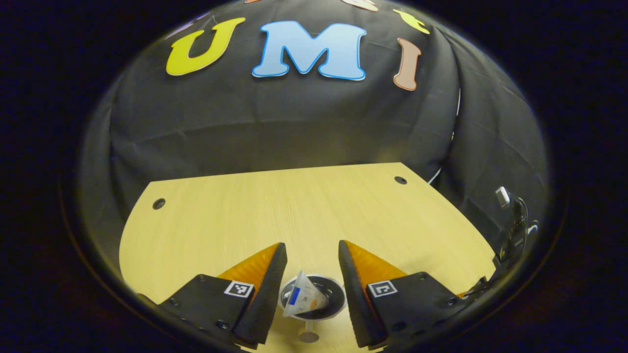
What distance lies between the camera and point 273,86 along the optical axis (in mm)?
487

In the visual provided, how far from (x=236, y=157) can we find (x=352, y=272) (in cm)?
62.2

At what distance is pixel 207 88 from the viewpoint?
40.4 centimetres

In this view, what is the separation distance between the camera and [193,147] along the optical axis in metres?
0.495

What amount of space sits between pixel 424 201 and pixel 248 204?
60.7cm

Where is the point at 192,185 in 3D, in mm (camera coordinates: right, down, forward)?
(-456, 28, 449)

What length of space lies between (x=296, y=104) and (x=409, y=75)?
0.588 metres

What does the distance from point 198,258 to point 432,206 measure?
2.413ft

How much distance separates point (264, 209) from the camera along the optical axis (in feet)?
1.312

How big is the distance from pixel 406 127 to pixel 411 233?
0.611m

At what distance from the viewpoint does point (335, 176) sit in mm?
599

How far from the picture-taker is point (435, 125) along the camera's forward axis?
618 millimetres

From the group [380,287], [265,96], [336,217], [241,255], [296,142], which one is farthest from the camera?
[296,142]

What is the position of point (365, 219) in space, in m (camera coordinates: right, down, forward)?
(0.139, 0.127, 0.395)

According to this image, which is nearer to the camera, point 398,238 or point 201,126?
point 398,238

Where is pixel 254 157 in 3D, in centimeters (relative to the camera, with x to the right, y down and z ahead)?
(-24.4, -9.9, 59.8)

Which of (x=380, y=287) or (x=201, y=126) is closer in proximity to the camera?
(x=380, y=287)

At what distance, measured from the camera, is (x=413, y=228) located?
0.359m

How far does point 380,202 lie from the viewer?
463mm

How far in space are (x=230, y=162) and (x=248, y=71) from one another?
43.5 cm

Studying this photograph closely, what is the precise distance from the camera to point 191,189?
1.392ft

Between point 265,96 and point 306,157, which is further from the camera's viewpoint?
point 306,157

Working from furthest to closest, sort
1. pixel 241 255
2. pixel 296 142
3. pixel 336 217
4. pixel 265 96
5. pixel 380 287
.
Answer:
pixel 296 142
pixel 265 96
pixel 336 217
pixel 241 255
pixel 380 287
